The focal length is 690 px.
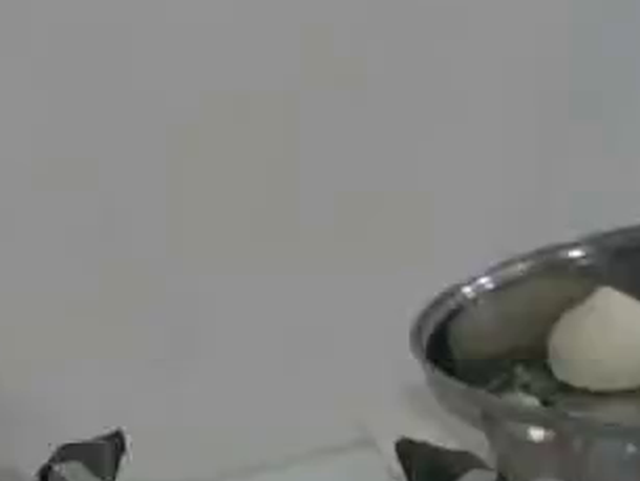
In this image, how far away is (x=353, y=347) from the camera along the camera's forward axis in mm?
740

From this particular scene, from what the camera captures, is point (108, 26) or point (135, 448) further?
point (135, 448)

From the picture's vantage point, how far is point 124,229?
701mm

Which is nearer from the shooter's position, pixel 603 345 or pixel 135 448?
pixel 603 345

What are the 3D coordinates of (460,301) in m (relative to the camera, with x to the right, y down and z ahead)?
(0.088, 0.039, 0.455)

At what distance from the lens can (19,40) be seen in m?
0.661

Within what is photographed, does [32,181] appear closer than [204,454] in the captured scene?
Yes

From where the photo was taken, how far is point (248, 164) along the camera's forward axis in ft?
2.294

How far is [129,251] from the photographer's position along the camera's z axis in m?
0.705

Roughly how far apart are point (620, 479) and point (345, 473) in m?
0.478

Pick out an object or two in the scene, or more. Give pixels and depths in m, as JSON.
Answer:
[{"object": "smooth round bun", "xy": [613, 339], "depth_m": 0.435}]

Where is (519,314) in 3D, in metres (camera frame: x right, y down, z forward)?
(0.131, 0.050, 0.479)

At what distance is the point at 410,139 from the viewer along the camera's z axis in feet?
2.318

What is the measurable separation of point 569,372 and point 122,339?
0.458 m

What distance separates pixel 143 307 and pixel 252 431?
0.598ft

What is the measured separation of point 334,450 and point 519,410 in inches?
19.74

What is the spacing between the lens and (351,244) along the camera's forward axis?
721 millimetres

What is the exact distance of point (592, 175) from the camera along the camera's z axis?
2.381ft
